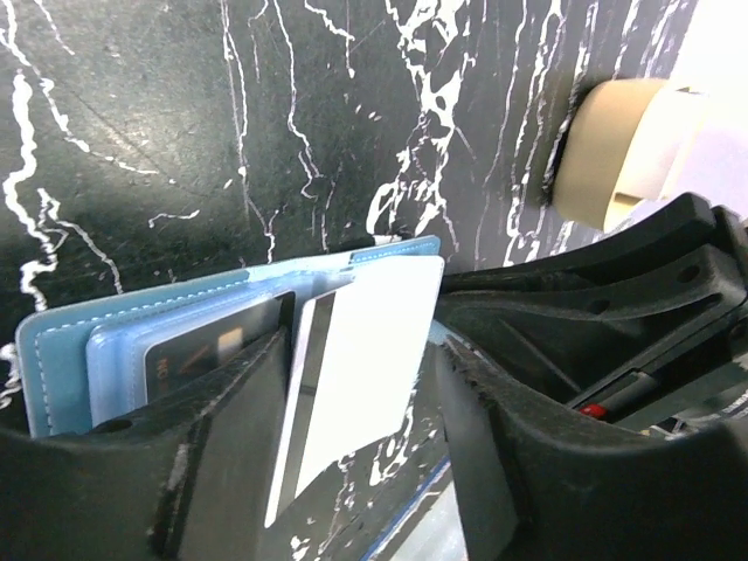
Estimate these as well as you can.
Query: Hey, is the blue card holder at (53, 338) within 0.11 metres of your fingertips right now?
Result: yes
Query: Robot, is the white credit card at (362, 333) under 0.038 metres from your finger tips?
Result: yes
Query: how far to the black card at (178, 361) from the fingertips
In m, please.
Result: 0.058 metres
